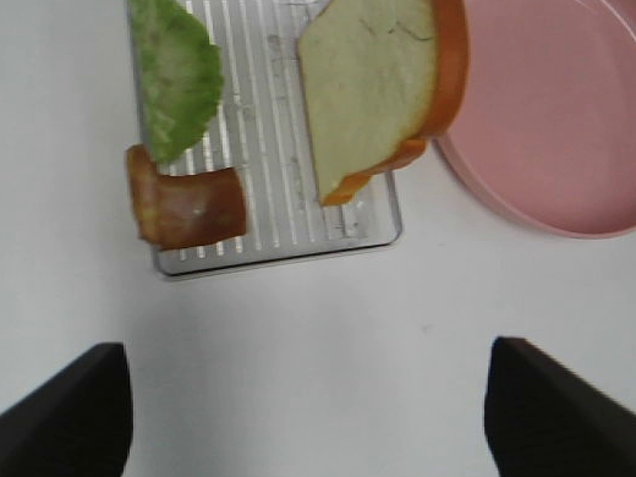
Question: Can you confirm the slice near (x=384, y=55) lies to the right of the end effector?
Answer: yes

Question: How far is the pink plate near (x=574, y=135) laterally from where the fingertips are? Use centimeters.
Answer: 18.9 cm right, approximately.

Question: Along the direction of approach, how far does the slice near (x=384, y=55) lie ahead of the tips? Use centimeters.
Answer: 19.9 cm.

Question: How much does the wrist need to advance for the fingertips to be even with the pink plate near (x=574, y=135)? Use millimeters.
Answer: About 311 mm, forward only.

